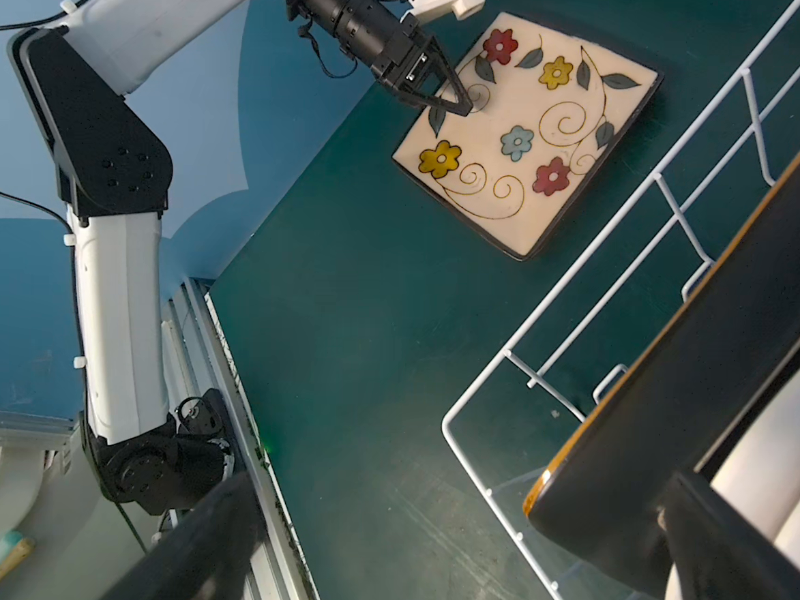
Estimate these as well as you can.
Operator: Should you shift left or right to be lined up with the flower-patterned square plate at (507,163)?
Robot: Right
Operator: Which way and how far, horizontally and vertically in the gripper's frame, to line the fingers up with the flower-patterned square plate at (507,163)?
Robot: 0.066 meters right, then 0.067 meters down
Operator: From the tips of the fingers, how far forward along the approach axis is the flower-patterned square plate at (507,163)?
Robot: Approx. 0.391 meters
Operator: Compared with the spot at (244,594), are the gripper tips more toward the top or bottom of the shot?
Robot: Top
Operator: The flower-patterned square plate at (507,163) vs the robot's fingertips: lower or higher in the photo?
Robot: Higher
